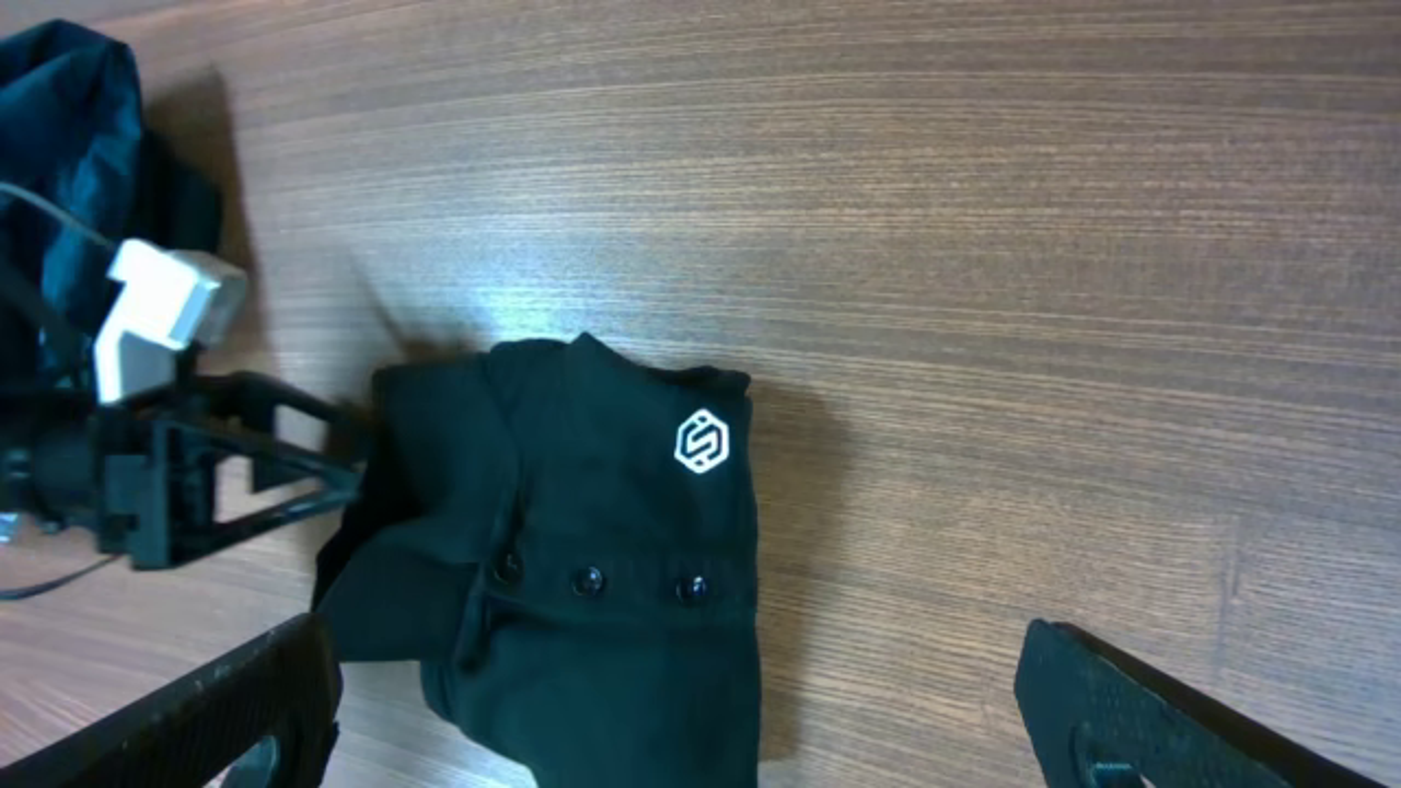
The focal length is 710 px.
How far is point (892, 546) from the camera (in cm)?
30.2
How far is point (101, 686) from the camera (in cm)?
47.7
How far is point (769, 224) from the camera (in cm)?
33.6
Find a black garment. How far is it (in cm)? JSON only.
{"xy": [537, 559], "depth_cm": 30.2}
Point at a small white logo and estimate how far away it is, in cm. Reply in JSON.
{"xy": [703, 434], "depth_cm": 28.5}
